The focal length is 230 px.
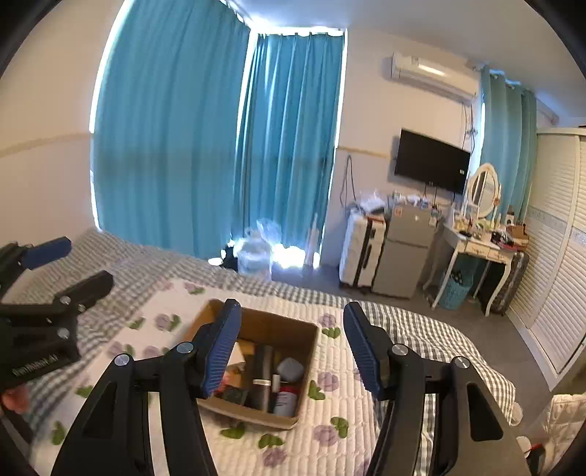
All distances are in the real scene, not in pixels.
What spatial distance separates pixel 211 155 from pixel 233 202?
0.665 m

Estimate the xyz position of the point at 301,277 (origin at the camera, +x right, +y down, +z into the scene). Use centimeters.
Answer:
(7.3, 30.4, 211.1)

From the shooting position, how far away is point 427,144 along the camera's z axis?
159.4 centimetres

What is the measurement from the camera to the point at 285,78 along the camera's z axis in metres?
1.804

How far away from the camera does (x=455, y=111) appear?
56.89 inches

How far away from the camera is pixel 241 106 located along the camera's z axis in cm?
189.3

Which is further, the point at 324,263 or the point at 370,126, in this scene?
the point at 324,263

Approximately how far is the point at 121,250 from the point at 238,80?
1.855 metres

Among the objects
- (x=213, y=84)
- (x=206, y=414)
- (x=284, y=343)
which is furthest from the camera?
(x=213, y=84)

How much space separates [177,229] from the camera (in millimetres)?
1456

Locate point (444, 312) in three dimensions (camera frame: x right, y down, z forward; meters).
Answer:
(1.348, 0.605, 1.634)

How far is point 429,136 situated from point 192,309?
85.90 inches

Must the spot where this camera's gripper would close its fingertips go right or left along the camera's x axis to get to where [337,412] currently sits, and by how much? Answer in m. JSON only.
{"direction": "right", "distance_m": 0.078}

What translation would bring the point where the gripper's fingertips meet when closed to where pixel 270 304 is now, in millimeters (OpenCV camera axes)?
(-59, 110, 421)

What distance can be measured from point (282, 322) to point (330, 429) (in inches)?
8.87

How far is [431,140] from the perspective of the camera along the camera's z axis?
1570 millimetres

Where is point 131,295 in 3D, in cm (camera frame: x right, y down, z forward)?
(-41.3, 12.9, 45.9)

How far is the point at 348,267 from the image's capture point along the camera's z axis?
71.60 inches

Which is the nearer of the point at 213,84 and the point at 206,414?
the point at 206,414

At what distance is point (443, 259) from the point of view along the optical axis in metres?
1.824

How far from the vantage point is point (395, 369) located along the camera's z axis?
65mm

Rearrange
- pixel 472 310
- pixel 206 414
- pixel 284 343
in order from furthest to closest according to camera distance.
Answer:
1. pixel 472 310
2. pixel 284 343
3. pixel 206 414

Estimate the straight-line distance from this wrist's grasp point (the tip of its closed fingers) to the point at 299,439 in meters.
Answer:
0.326

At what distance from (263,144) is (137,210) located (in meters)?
1.415

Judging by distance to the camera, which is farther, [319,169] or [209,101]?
[319,169]

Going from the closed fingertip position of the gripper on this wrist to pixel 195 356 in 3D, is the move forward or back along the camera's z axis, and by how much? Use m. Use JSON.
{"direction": "back", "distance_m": 0.060}

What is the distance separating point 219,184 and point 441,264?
222.7 cm
